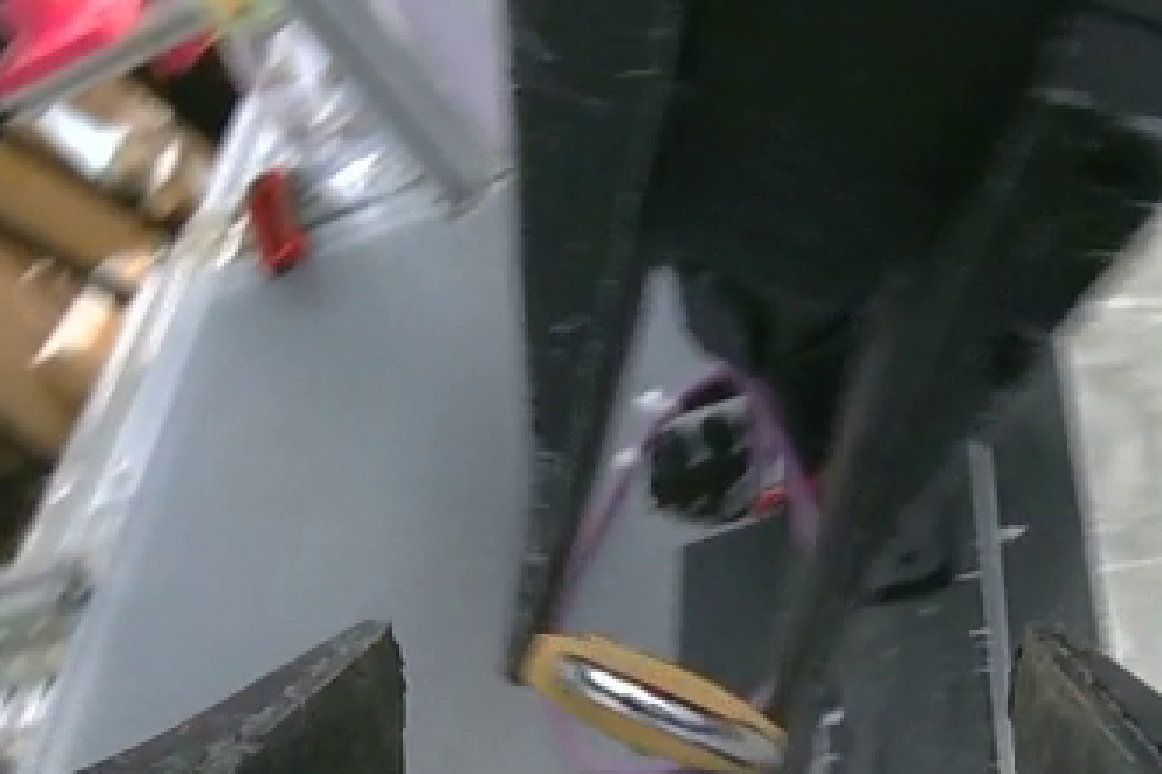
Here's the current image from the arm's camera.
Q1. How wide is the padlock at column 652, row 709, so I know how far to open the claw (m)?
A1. 0.014 meters

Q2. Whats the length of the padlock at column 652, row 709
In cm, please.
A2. 4.0 centimeters

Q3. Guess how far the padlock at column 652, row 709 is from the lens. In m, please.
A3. 0.200 meters

